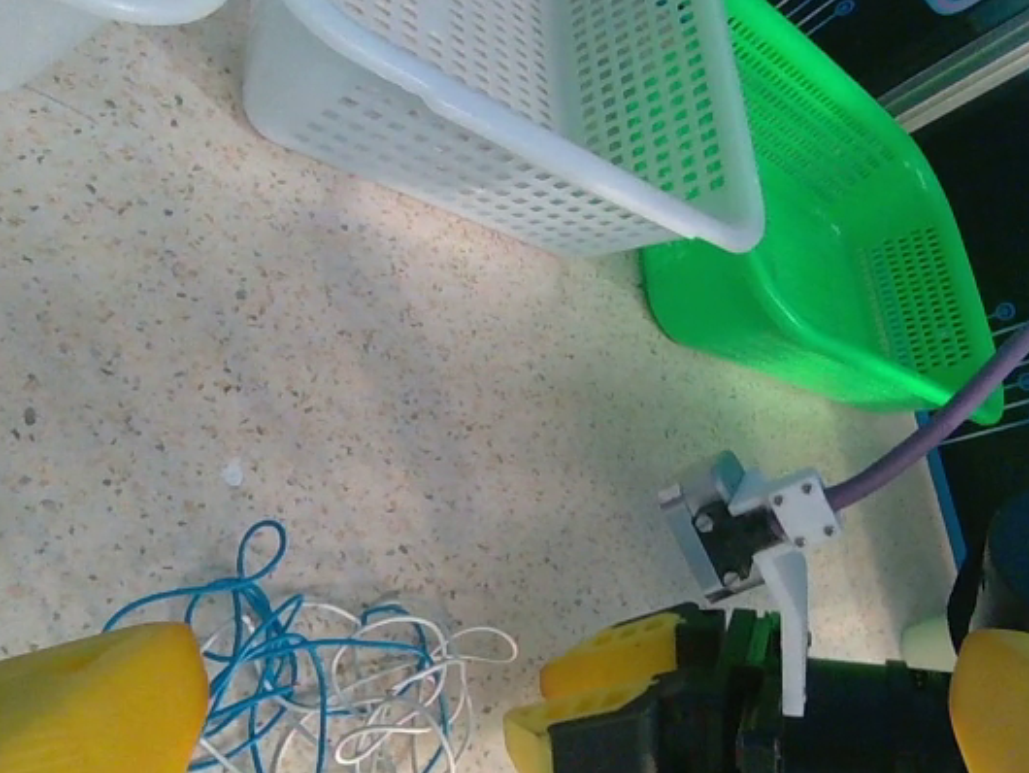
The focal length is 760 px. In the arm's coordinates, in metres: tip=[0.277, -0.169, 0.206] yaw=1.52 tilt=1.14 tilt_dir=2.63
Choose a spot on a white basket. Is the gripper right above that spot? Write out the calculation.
White basket: pixel (532, 80)
Going straight down, the gripper lands at: (110, 727)
Gap right in the picture ≈ 0.132 m
Gap up in the picture ≈ 0.365 m
Picture right, in the arm's axes = (cos(yaw), sin(yaw)) = (cos(1.52), sin(1.52)) = (0.051, 0.999)
Picture up, in the arm's axes = (-sin(yaw), cos(yaw)) = (-0.999, 0.051)
Move = gap right × picture right + gap up × picture up = 0.132 × (0.051, 0.999) + 0.365 × (-0.999, 0.051) = (-0.358, 0.150) m
Goal = tip + move = (0.277, -0.169) + (-0.358, 0.150) = (-0.081, -0.019) m
Distance to move = √((-0.358)² + 0.150²) = 0.388 m
Lined up (within 0.02 m)? 0.388 ≥ 0.02, so no
